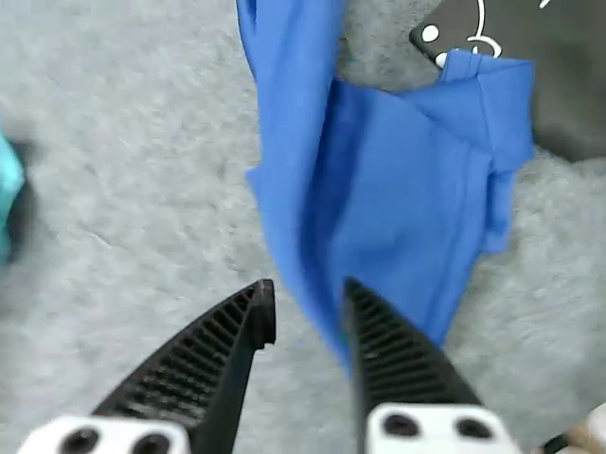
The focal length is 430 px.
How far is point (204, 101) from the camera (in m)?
0.30
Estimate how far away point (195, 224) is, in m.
0.27
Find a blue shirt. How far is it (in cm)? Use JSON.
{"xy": [398, 189], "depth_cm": 25.6}
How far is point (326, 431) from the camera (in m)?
0.24
